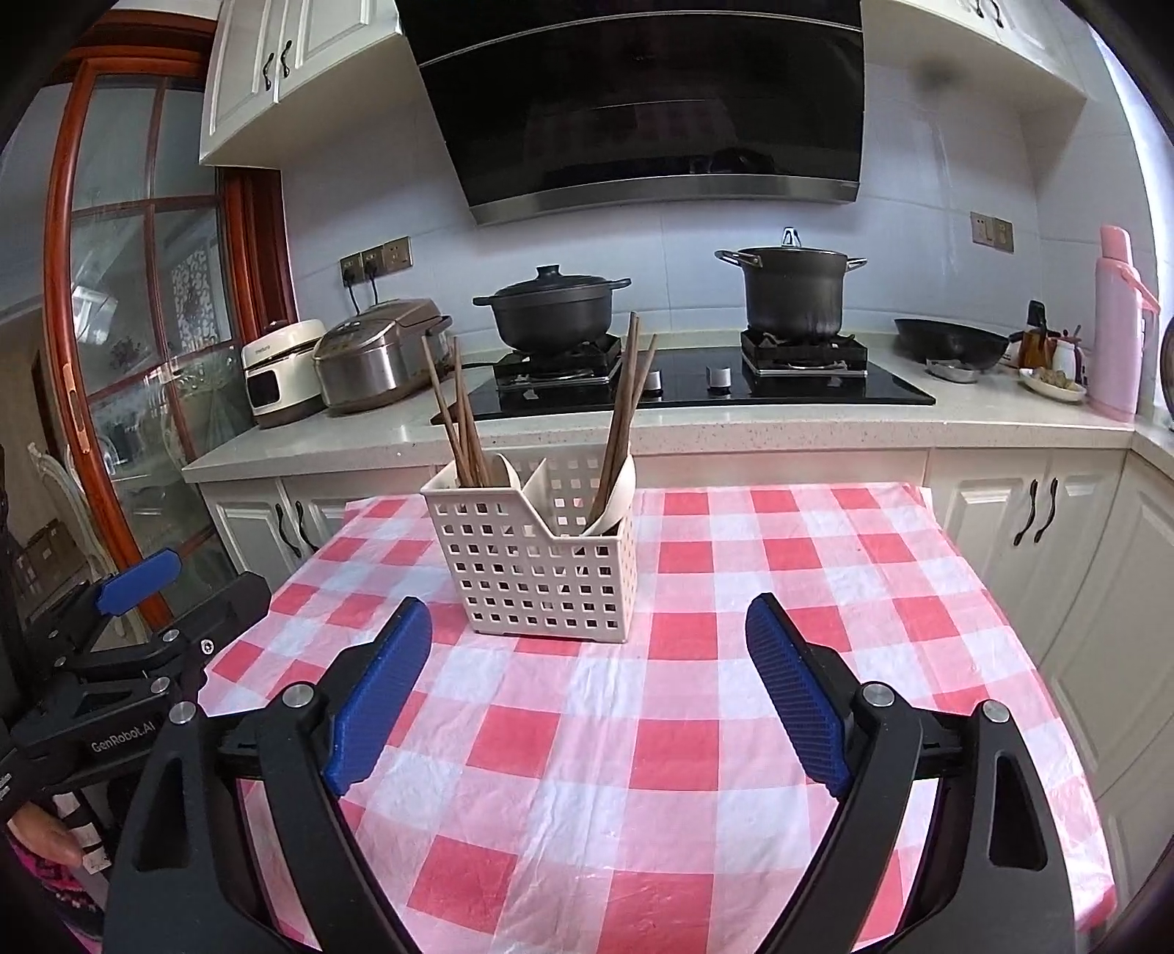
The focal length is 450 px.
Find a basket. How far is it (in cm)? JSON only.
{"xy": [523, 574], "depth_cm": 34.5}
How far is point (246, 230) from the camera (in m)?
0.992
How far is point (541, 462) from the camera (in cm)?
37.6
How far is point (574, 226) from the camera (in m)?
0.996
